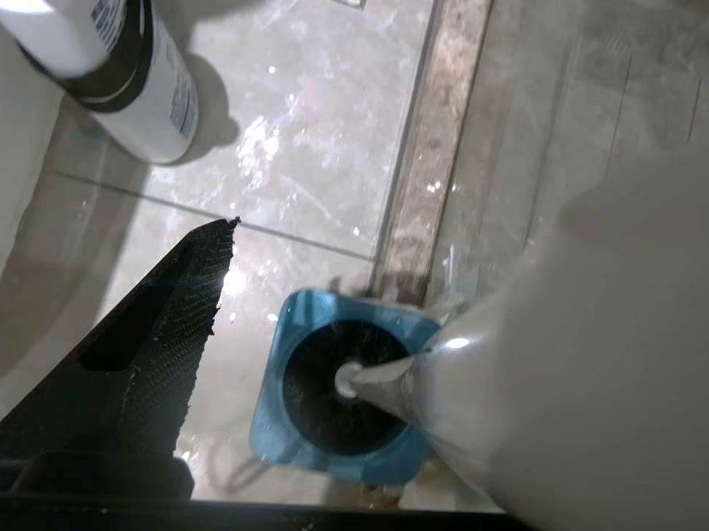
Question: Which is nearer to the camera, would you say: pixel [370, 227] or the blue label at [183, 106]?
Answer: Comparing how far pixel [370, 227] and the blue label at [183, 106] are from the camera, the nearer is the blue label at [183, 106].

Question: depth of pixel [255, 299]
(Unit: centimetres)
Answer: Judging by eye, pixel [255, 299] is 43.2 centimetres from the camera.

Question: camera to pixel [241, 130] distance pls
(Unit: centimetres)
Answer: In camera coordinates, pixel [241, 130] has a depth of 43.7 centimetres.

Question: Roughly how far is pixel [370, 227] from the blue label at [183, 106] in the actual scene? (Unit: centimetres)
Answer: The real-world distance between pixel [370, 227] and the blue label at [183, 106] is approximately 19.0 centimetres.

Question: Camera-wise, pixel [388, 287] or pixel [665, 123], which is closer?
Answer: Of pixel [388, 287] and pixel [665, 123], the shallower in depth is pixel [388, 287].

